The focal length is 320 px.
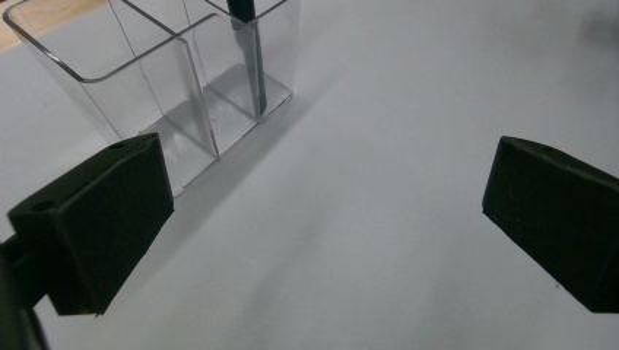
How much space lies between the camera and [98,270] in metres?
0.061

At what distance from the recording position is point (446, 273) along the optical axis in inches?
7.58

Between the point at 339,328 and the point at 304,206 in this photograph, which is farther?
the point at 304,206

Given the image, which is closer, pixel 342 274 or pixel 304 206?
pixel 342 274

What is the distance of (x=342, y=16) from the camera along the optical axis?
0.315 meters

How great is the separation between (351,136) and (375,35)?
126 mm

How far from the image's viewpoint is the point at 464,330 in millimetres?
177

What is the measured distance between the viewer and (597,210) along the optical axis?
0.061 meters

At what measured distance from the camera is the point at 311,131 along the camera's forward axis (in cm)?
23.8

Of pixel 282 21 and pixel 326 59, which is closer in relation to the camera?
pixel 282 21

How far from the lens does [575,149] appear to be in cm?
24.8

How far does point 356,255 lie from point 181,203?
0.377 feet

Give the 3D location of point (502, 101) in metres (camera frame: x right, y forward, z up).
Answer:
(0.167, 0.269, 0.063)

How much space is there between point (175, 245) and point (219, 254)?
0.027 metres

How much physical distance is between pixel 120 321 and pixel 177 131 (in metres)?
0.104

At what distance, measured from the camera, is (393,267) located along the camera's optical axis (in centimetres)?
19.2

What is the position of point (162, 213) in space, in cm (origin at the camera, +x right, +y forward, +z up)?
(-3.8, 8.3, -1.0)
